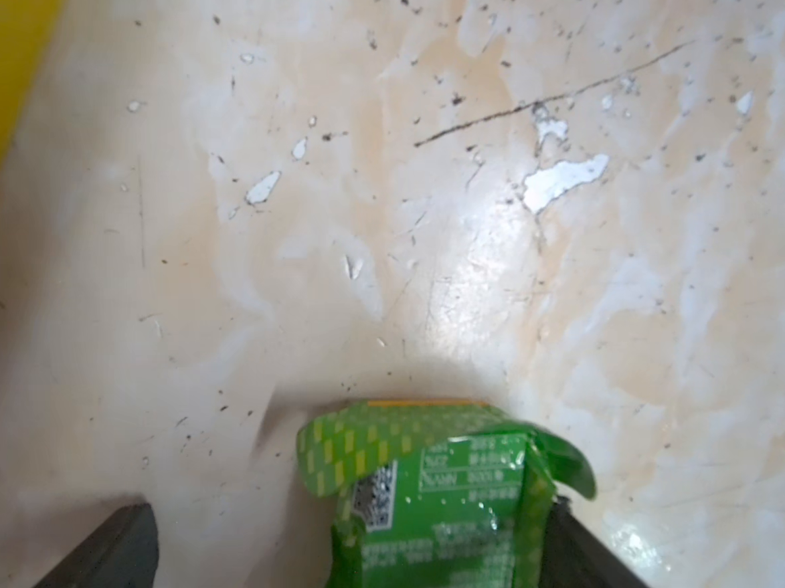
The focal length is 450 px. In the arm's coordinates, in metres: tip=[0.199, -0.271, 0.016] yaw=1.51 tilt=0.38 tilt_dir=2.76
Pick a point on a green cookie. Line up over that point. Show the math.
Green cookie: at (436, 552)
Where the gripper would land: (334, 531)
Offset right in the image ≈ 0.019 m
Offset up in the image ≈ 0.000 m
Image right, in the arm's axes = (cos(yaw), sin(yaw)) = (cos(1.51), sin(1.51)) = (0.061, 0.998)
Image up, in the arm's axes = (-sin(yaw), cos(yaw)) = (-0.998, 0.061)
Move = offset right * image right + offset up * image up = 0.019 * (0.061, 0.998) + 0.000 * (-0.998, 0.061) = (0.001, 0.019) m
Target = tip + move = (0.199, -0.271) + (0.001, 0.019) = (0.200, -0.252) m
Distance to move = sqrt(0.001^2 + 0.019^2) = 0.019 m
Lined up to begin with (within 0.02 m)? 0.019 < 0.02, so yes
